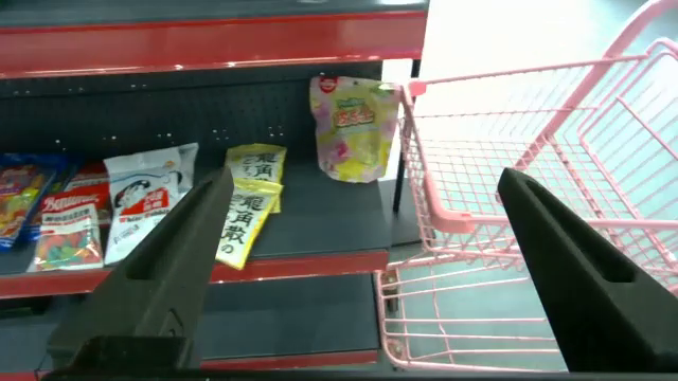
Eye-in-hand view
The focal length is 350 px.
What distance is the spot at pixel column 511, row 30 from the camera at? 220.1 cm
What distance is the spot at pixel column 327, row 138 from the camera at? 69.3 cm
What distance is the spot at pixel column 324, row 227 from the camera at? 66.3 cm
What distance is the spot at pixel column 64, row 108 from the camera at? 70.0 cm
